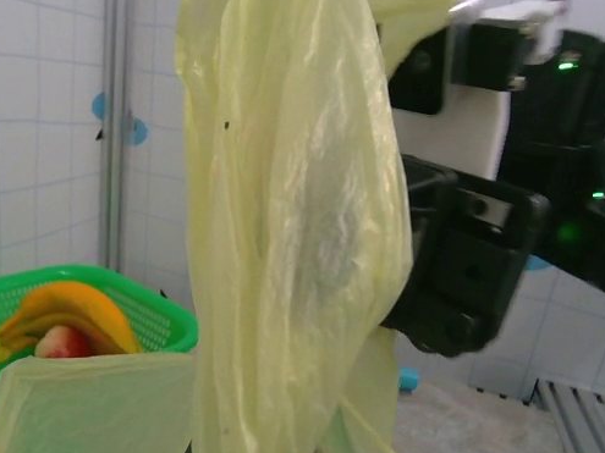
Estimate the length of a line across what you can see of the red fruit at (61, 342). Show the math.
True span ≈ 5.6 cm
Endpoints: (38, 342), (88, 342)
Span in the image = 88 - 38 = 50 px
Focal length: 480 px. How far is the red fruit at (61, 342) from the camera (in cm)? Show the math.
Distance from the camera = focal length × true span / span in the image = 480 × 5.6 / 50 = 53.8 cm
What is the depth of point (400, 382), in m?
0.624
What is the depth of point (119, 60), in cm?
79.4
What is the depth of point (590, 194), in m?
0.240
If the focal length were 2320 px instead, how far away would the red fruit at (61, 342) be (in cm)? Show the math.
Distance from the camera = focal length × true span / span in the image = 2320 × 5.6 / 50 = 259.8 cm
